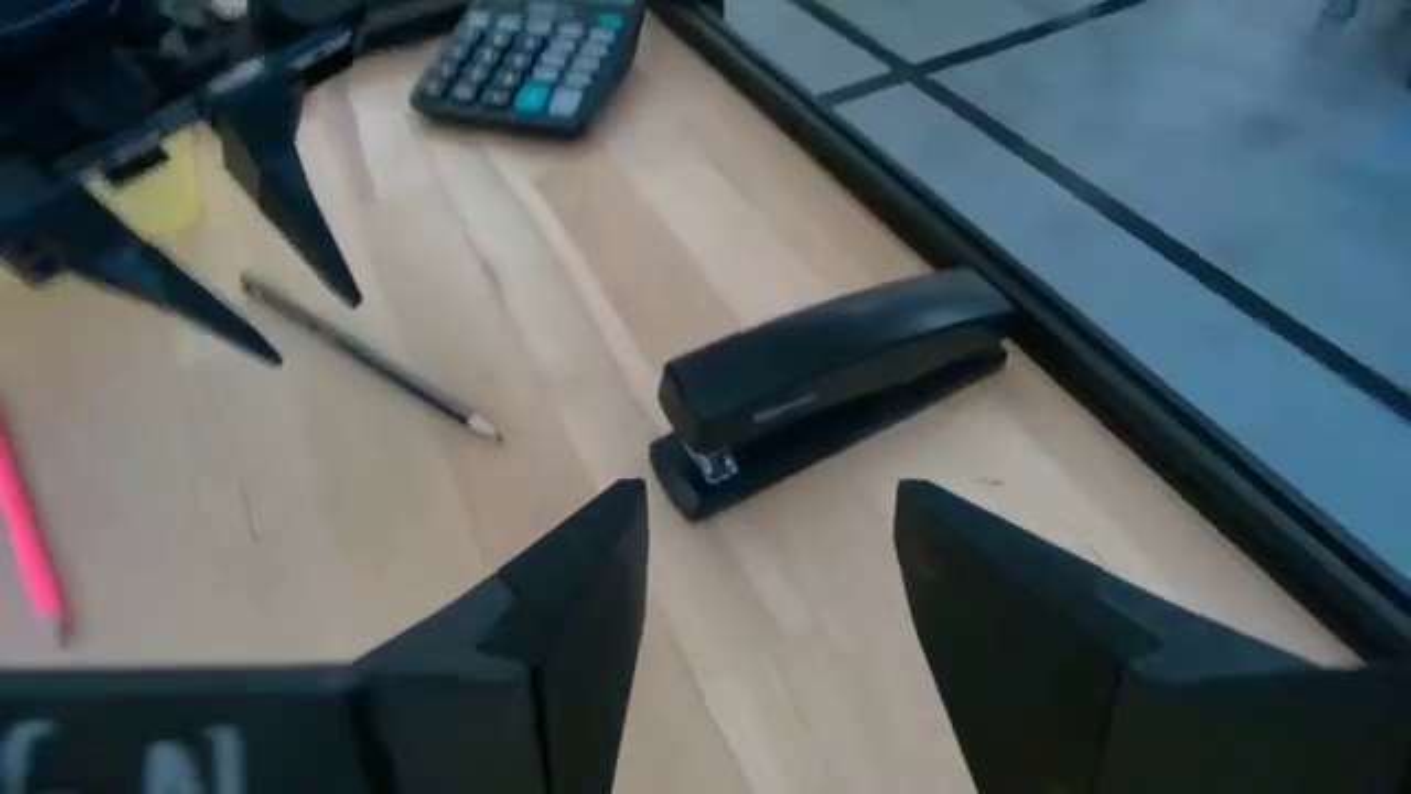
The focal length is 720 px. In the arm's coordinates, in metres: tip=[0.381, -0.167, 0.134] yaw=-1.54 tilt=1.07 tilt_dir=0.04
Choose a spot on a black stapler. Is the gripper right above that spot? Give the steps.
Black stapler: at (816, 378)
Where the gripper would land: (752, 757)
Offset right in the image ~ 0.025 m
Offset up in the image ~ 0.105 m
Image right, in the arm's axes = (cos(yaw), sin(yaw)) = (cos(-1.54), sin(-1.54)) = (0.031, -1.000)
Image up, in the arm's axes = (-sin(yaw), cos(yaw)) = (1.000, 0.031)
Move = offset right * image right + offset up * image up = 0.025 * (0.031, -1.000) + 0.105 * (1.000, 0.031) = (0.106, -0.022) m
Target = tip + move = (0.381, -0.167) + (0.106, -0.022) = (0.487, -0.189) m
Distance to move = sqrt(0.106**2 + (-0.022)**2) = 0.108 m
Lined up (within 0.02 m)? 0.108 >= 0.02, so no
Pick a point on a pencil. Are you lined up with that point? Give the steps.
Pencil: at (444, 404)
Where the gripper would land: (752, 757)
Offset right in the image ~ -0.123 m
Offset up in the image ~ 0.135 m
Image right, in the arm's axes = (cos(yaw), sin(yaw)) = (cos(-1.54), sin(-1.54)) = (0.031, -1.000)
Image up, in the arm's axes = (-sin(yaw), cos(yaw)) = (1.000, 0.031)
Move = offset right * image right + offset up * image up = -0.123 * (0.031, -1.000) + 0.135 * (1.000, 0.031) = (0.131, 0.127) m
Target = tip + move = (0.381, -0.167) + (0.131, 0.127) = (0.512, -0.040) m
Distance to move = sqrt(0.131**2 + 0.127**2) = 0.182 m
Lined up (within 0.02 m)? 0.182 >= 0.02, so no
